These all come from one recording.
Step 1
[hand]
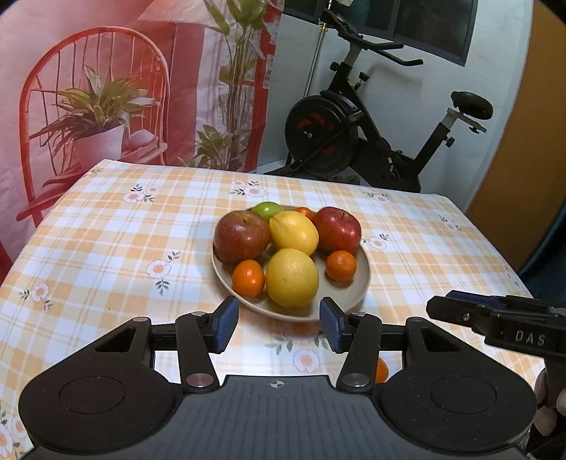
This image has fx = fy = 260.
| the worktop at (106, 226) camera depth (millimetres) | 328 |
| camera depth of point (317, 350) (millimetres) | 248 |
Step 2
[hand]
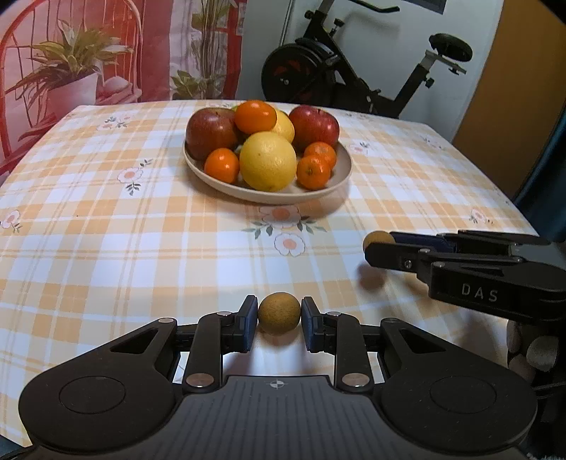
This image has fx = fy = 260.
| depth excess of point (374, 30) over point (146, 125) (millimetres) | 700 |
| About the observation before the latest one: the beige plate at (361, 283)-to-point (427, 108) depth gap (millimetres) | 835 |
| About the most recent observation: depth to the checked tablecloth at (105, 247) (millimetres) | 192 |
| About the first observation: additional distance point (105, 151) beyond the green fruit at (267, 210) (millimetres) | 165 |
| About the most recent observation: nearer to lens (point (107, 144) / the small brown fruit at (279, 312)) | small brown fruit at (279, 312) |
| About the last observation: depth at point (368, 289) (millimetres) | 205 |
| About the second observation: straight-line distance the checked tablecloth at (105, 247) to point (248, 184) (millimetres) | 151 |
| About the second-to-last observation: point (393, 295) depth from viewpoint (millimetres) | 317 |
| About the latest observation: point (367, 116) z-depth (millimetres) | 507 |
